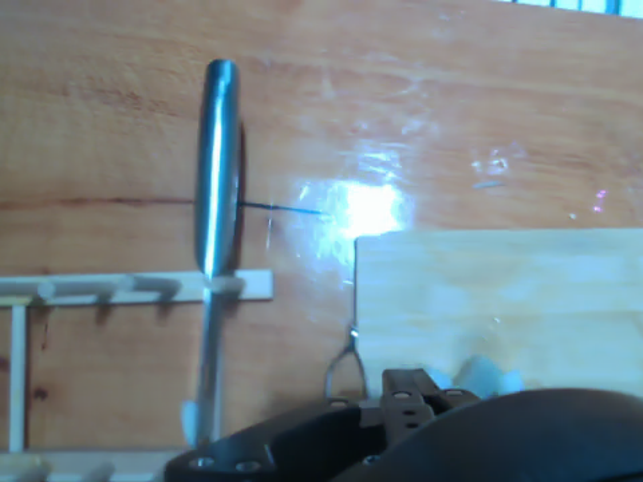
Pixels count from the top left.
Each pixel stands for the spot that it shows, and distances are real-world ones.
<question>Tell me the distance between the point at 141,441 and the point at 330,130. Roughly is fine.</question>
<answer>249 millimeters</answer>
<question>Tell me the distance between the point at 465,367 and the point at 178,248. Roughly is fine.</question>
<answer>207 millimeters</answer>
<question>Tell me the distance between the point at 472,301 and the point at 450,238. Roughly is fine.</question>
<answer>43 millimeters</answer>
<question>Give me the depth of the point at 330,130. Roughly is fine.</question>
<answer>425 millimeters</answer>
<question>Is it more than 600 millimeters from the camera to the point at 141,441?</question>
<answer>no</answer>
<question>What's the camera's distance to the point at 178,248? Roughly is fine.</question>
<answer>418 millimeters</answer>
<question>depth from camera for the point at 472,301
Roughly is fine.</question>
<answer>397 millimeters</answer>
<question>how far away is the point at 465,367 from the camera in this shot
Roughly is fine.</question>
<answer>389 millimeters</answer>
